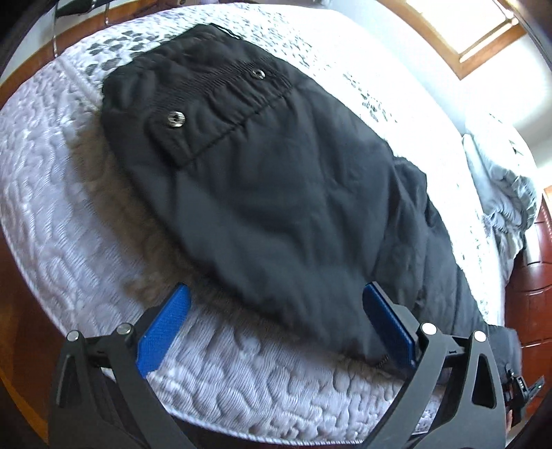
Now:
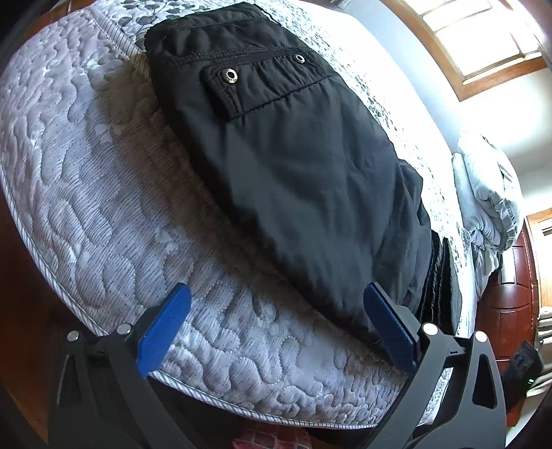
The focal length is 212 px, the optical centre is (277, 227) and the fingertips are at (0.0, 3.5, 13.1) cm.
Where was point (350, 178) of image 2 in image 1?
[330, 198]
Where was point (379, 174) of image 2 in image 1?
[368, 184]
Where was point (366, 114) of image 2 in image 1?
[348, 117]
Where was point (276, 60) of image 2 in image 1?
[230, 83]
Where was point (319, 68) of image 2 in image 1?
[283, 78]
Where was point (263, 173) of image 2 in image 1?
[222, 217]
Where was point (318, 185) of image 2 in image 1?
[289, 216]
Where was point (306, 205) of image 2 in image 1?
[277, 241]
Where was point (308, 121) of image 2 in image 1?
[271, 146]
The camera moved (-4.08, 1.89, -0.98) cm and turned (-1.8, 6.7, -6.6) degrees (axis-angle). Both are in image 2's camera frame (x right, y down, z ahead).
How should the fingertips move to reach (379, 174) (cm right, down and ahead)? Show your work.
Same point in image 1: (368, 184)
Lens distortion: too large to triangulate
Depth by eye ≈ 20.5 cm
Right of the camera ≈ 11.0 cm
Down from the camera ≈ -5.7 cm
Offset = (right, down, depth) - fingertips = (11.0, -5.7, 20.5) - (0.0, 3.5, 13.1) = (11.0, -9.2, 7.4) cm
Between the fingers? no
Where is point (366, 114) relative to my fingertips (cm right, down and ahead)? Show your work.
Same point in image 1: (348, 117)
Lens distortion: too large to triangulate
Depth by eye ≈ 21.1 cm
Right of the camera ≈ 10.7 cm
Down from the camera ≈ -13.4 cm
Offset = (right, down, depth) - fingertips = (10.7, -13.4, 21.1) - (0.0, 3.5, 13.1) = (10.7, -16.9, 8.0) cm
Between the fingers? no
